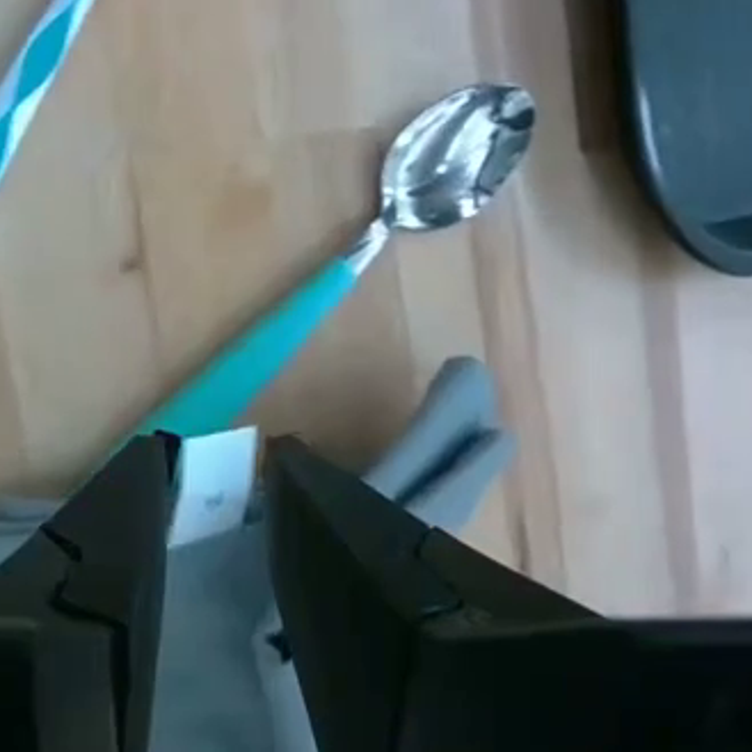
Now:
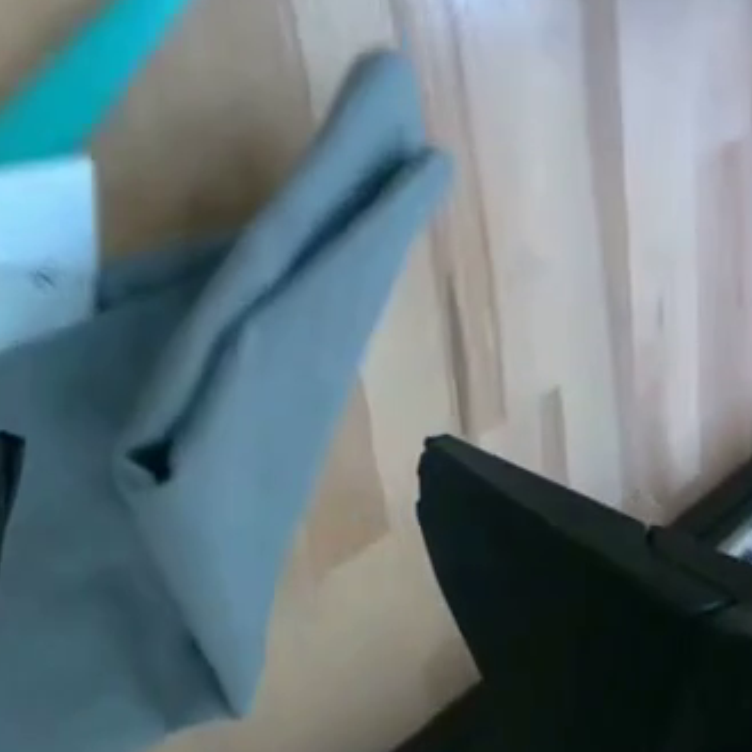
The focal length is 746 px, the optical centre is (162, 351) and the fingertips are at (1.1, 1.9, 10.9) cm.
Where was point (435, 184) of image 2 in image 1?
[501, 455]
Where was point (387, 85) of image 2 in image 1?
[469, 385]
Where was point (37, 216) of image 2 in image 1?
[217, 463]
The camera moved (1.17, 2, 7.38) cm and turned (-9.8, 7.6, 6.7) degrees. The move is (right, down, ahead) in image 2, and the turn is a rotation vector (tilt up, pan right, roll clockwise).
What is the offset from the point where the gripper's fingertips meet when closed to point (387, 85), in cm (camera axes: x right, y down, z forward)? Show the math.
Same point in image 1: (469, 385)
Lens distortion: small
Without the rotation = (469, 385) rotated by (9.8, -7.6, -6.7) degrees = (356, 229)
Parallax in y = 229 − 85 = 144 px
Pixels from centre = 229 − 351 = -122 px
Depth = (focal length × move down − pixels from centre × move ahead) ÷ parallax = (746 × 2 − (-122) × 7.38) ÷ 144 = (1492 − (-900.36)) ÷ 144 = 2392.36 ÷ 144 = 16.6 cm
Right of the camera = (x − centre x) × depth ÷ focal length = (387 − 162) × 16.6 ÷ 746 = 5.0 cm
Down from the camera = (y − centre y) × depth ÷ focal length = (85 − 351) × 16.6 ÷ 746 = -5.9 cm
From the fingertips = (right, down, depth) − fingertips = (5.0, -5.9, 16.6) − (1.1, 1.9, 10.9) = (3.9, -7.8, 5.7) cm
Between the fingers? no
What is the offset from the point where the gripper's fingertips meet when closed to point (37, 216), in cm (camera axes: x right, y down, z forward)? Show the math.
Same point in image 1: (217, 463)
Lens distortion: small
Without the rotation = (217, 463) rotated by (9.8, -7.6, -6.7) degrees = (123, 333)
Parallax in y = 333 − 216 = 117 px
Pixels from centre = 333 − 351 = -18 px
Depth = (focal length × move down − pixels from centre × move ahead) ÷ parallax = (746 × 2 − (-18) × 7.38) ÷ 117 = (1492 − (-132.84)) ÷ 117 = 1624.84 ÷ 117 = 13.9 cm
Right of the camera = (x − centre x) × depth ÷ focal length = (37 − 162) × 13.9 ÷ 746 = -2.3 cm
Down from the camera = (y − centre y) × depth ÷ focal length = (216 − 351) × 13.9 ÷ 746 = -2.5 cm
From the fingertips = (right, down, depth) − fingertips = (-2.3, -2.5, 13.9) − (1.1, 1.9, 10.9) = (-3.4, -4.4, 3.0) cm
Between the fingers? no
